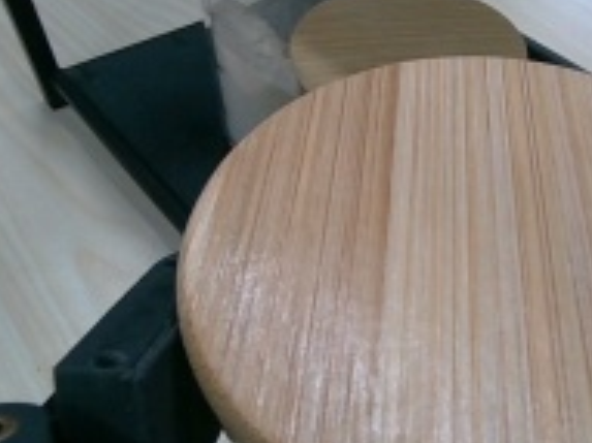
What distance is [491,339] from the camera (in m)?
0.066

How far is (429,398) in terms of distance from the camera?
62mm

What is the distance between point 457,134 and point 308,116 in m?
0.021

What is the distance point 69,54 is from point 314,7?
0.206m

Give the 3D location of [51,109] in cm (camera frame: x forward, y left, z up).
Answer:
(35.5, 11.9, 5.5)

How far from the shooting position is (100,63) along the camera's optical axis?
0.364 metres

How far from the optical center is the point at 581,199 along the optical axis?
0.078 metres

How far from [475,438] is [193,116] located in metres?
0.283

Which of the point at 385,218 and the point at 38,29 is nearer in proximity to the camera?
the point at 385,218

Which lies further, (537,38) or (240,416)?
(537,38)

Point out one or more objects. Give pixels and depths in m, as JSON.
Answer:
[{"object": "wooden lid", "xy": [494, 292], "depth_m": 0.070}]

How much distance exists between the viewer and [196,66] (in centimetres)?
35.6

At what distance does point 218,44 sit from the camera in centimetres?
26.8

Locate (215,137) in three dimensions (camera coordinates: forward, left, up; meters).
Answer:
(0.315, 0.035, 0.038)

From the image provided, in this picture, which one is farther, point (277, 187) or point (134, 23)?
point (134, 23)

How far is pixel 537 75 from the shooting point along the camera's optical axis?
0.100 metres

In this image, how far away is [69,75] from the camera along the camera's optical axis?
35.0 centimetres

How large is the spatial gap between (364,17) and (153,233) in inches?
5.04
